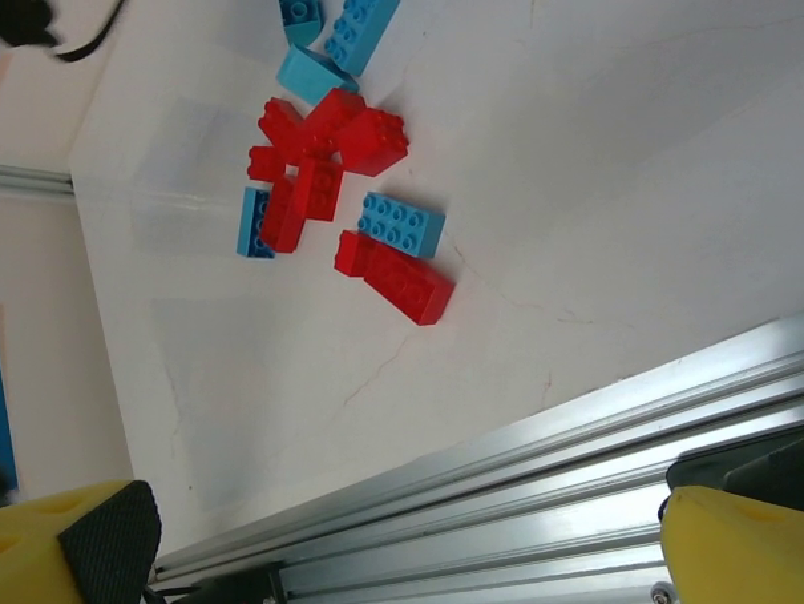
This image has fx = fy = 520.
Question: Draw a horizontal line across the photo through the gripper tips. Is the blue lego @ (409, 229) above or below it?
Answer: In the photo, the blue lego @ (409, 229) is above the gripper tips.

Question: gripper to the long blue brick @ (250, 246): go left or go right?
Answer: The lateral correction needed for the long blue brick @ (250, 246) is to the left.

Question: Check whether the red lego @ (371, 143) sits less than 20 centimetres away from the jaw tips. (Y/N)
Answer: N

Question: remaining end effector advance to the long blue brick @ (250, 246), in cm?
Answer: Ignoring sideways offset, the long blue brick @ (250, 246) is ahead of the fingertips along the gripper's pointing direction by 39.4 centimetres.

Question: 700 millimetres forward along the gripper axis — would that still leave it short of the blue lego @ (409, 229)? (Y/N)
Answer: N

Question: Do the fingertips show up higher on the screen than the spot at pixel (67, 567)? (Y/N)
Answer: Y.

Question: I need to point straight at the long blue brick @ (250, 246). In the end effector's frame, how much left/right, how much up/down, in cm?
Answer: To center the long blue brick @ (250, 246) on the tool axis, the gripper moves 14.5 centimetres left and 8.6 centimetres down.

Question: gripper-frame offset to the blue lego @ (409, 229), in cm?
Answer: In the end effector's own frame, reaching the blue lego @ (409, 229) takes a move of 0.3 centimetres right, 3.5 centimetres down and 28.2 centimetres forward.

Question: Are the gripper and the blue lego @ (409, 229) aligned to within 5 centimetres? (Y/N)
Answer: Y

